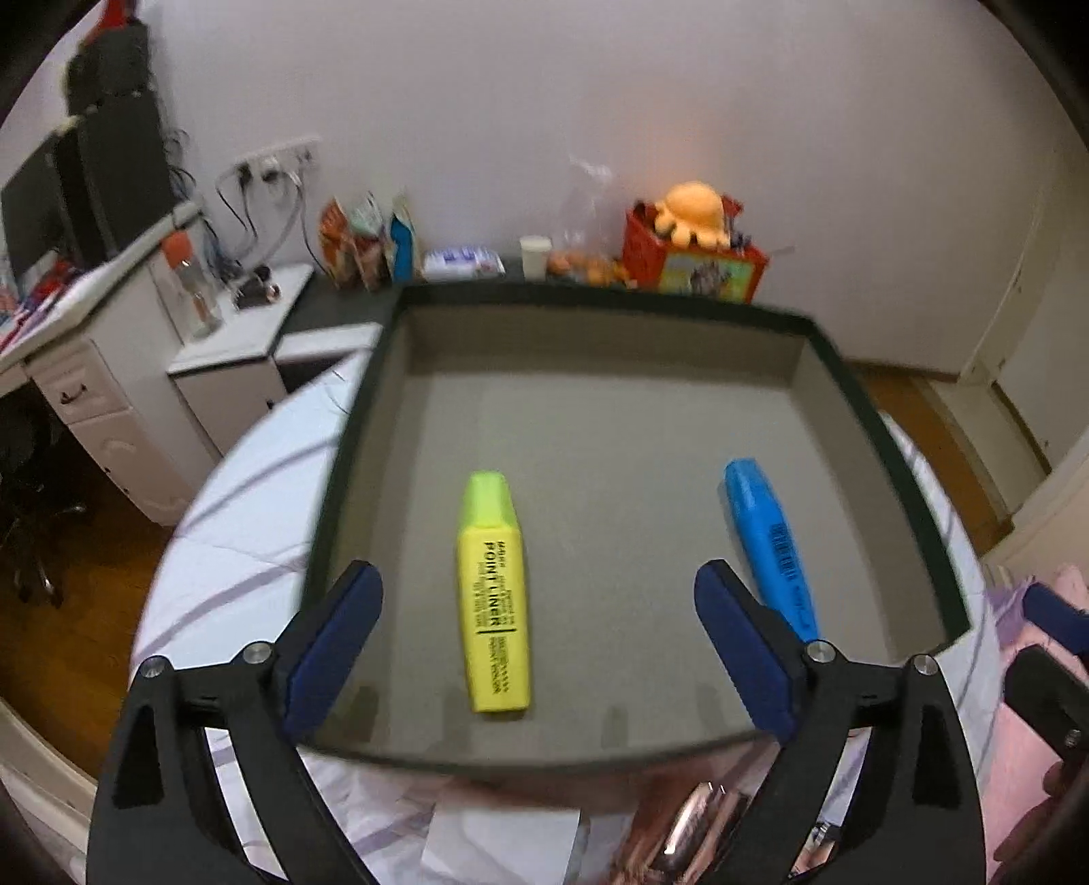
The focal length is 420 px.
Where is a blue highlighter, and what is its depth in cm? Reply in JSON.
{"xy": [761, 523], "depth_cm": 17.9}
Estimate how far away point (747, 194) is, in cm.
91.1
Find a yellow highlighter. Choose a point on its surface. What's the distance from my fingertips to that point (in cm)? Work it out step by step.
Where the fingertips would meet: at (533, 557), depth ≈ 13.1 cm
Yellow highlighter: at (489, 539), depth ≈ 16.9 cm
Ahead = object depth - fingertip depth = 16.9 - 13.1 = 3.8 cm
Right of the fingertips ≈ -1.8 cm
Down from the fingertips ≈ 0.3 cm
Distance = sqrt(ahead^2 + right^2 + down^2) = sqrt(3.8^2 + (-1.8)^2 + 0.3^2) = 4.2 cm
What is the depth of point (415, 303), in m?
0.231
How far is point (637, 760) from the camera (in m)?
0.091
